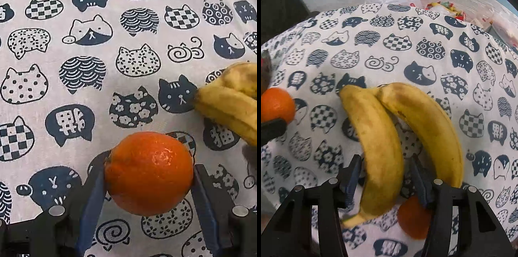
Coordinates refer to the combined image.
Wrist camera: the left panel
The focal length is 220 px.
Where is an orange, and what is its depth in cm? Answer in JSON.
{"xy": [149, 172], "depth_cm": 9.9}
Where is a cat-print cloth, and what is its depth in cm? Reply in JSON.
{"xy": [84, 43], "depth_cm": 19.1}
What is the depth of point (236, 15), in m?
0.236
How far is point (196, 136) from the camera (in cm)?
18.5
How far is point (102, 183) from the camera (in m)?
0.104
